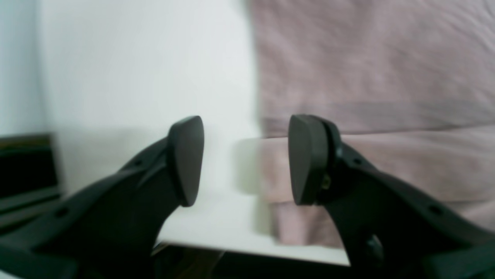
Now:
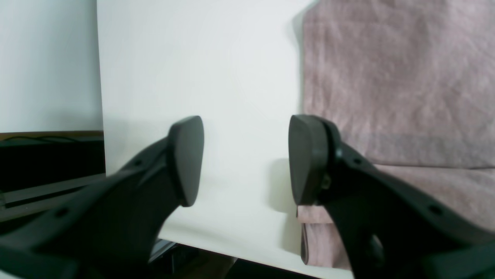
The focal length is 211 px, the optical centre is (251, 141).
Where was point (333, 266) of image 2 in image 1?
[305, 243]
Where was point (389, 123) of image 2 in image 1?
[343, 91]
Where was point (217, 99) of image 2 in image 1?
[171, 86]
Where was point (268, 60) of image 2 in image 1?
[217, 38]
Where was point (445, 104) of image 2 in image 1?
[395, 65]
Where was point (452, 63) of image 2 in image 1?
[399, 22]
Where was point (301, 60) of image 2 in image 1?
[251, 34]
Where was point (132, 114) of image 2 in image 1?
[86, 112]
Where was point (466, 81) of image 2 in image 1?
[413, 38]
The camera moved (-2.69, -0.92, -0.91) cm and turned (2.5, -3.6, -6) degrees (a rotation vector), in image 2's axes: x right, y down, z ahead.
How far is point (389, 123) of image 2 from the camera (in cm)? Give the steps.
In image 1: (343, 91)
Lens distortion: small
With the camera's turn undone = (343, 91) rotated by (-2.5, 3.6, 6) degrees = (363, 110)
Shift in x = 363 - 389 = -26 px
Pixels from centre = 363 - 251 = 112 px
Depth = (focal length · move right - pixels from centre · move ahead) / shift = (211 · (-2.69) - 112 · (-0.91)) / (-26) = (-567.59 - (-101.92)) / (-26) = -465.67 / (-26) = 17.9 cm
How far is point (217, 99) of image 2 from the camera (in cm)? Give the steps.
In image 1: (171, 86)
Lens distortion: small
With the camera's turn undone = (171, 86) rotated by (-2.5, 3.6, 6) degrees = (192, 90)
Shift in x = 192 - 217 = -25 px
Pixels from centre = 192 - 251 = -59 px
Depth = (focal length · move right - pixels from centre · move ahead) / shift = (211 · (-2.69) - (-59) · (-0.91)) / (-25) = (-567.59 - 53.69) / (-25) = -621.28 / (-25) = 24.9 cm
